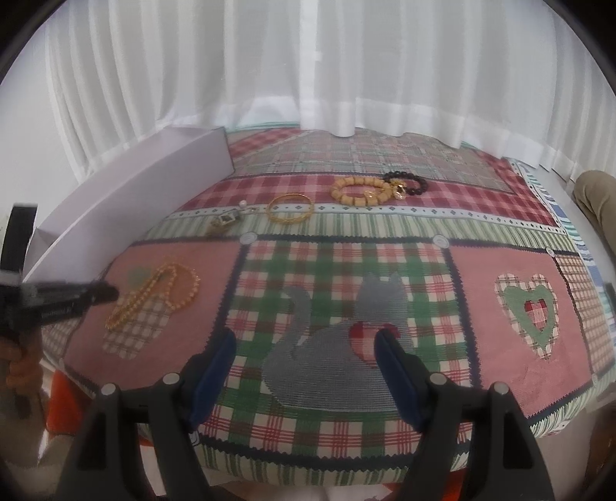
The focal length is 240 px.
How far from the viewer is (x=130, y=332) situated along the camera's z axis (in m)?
0.214

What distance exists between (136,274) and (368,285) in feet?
1.014

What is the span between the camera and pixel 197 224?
33.0 centimetres

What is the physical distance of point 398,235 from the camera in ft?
0.915

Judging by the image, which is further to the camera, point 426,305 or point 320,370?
point 426,305

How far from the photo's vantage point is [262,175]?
0.404 metres

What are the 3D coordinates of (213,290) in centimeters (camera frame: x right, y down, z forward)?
(-10.1, 2.7, 24.9)

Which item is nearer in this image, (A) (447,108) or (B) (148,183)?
(B) (148,183)

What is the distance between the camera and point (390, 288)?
23.2cm

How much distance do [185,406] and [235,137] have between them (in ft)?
2.237

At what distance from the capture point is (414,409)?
0.212 ft

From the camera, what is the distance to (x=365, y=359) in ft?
0.609

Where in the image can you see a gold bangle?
(289, 208)

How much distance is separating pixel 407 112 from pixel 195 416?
667 mm

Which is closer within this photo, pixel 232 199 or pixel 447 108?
pixel 232 199

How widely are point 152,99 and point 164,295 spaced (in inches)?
29.17

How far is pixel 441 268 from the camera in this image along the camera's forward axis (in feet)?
0.783

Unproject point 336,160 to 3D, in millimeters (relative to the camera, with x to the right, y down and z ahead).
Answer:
(62, -203, 423)
